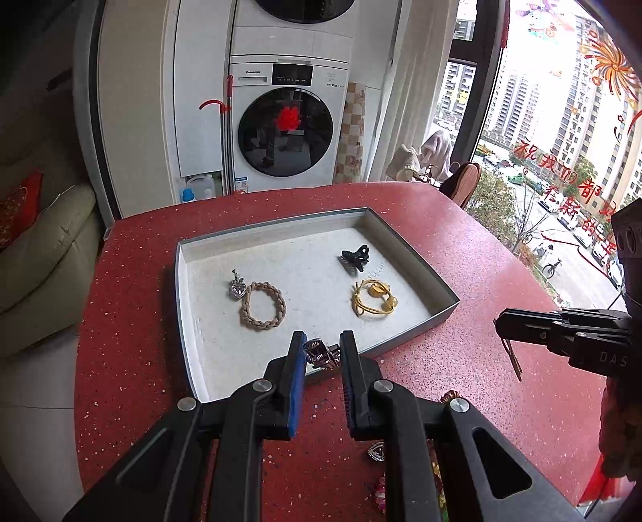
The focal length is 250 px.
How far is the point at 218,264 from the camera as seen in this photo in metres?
0.30

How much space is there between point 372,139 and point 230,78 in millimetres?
1036

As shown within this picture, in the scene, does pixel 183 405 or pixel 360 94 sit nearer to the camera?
pixel 183 405

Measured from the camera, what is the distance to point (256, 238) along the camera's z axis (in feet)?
1.08

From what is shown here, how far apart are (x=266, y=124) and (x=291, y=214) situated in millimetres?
902

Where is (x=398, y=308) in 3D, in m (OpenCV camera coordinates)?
(0.089, 0.041, 0.286)

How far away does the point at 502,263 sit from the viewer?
1.302 feet

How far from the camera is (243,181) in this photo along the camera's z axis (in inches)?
46.95

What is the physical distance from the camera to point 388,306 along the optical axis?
0.28m

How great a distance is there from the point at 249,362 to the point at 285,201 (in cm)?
31.4

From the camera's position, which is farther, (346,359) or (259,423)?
(346,359)

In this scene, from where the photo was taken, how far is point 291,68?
84.9cm

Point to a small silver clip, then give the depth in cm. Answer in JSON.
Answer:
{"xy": [320, 353], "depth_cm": 12.5}

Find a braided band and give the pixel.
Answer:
(263, 307)

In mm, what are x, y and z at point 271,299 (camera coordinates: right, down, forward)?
(-59, 28, 273)

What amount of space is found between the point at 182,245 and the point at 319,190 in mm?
302

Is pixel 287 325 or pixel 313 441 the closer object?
pixel 313 441

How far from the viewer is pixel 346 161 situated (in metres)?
1.40

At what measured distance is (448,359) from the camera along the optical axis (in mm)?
245
